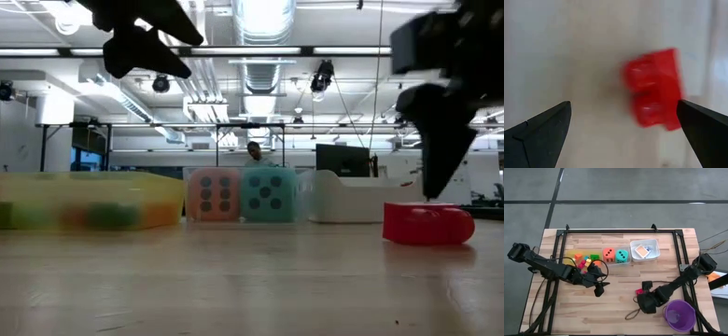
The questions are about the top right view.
**whats closer to the camera the red block at (654, 88) or point (675, 49)
A) the red block at (654, 88) B) point (675, 49)**
A) the red block at (654, 88)

**Estimate the distance from the camera to point (583, 21).
A) 23.8 centimeters B) 12.6 centimeters**
B) 12.6 centimeters

**If I'm looking through this camera, how far away is point (668, 113)?
A) 12.0 centimeters B) 24.3 centimeters**
A) 12.0 centimeters

**Where along the depth axis is point (707, 69), counting from the camera?
A) 10.6 centimeters B) 7.2 centimeters C) 15.7 centimeters D) 23.2 centimeters**
C) 15.7 centimeters

**Where along the depth axis is point (708, 87), counting from the camera?
A) 16.0 centimeters B) 7.3 centimeters C) 34.9 centimeters**
A) 16.0 centimeters

**Estimate how far from the lens point (666, 77) is.
A) 17.4 centimeters B) 11.8 centimeters C) 7.9 centimeters**
B) 11.8 centimeters

**Checking: how far is point (575, 132) from my camera right now?
A) 22.9 centimeters B) 13.5 centimeters C) 7.9 centimeters**
B) 13.5 centimeters

